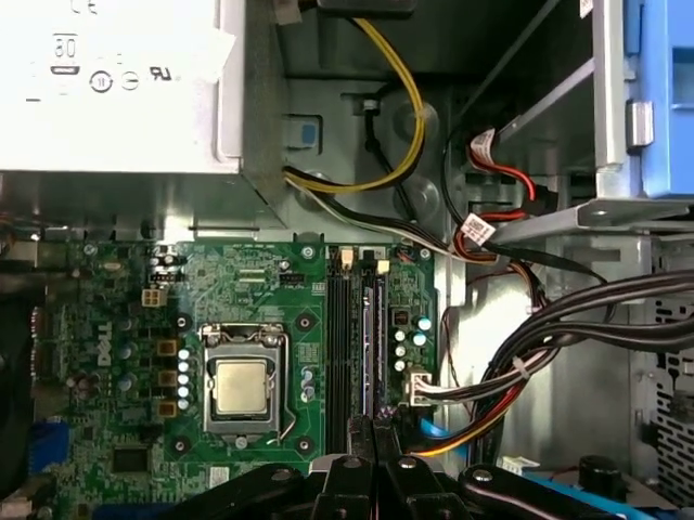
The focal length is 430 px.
Operator: Swinging the camera left or right: which one points it more at the green motherboard at (208,360)?
Robot: left
Operator: Which side edge of the frame is the green board at (119,365) closest to: right or left?
Robot: left
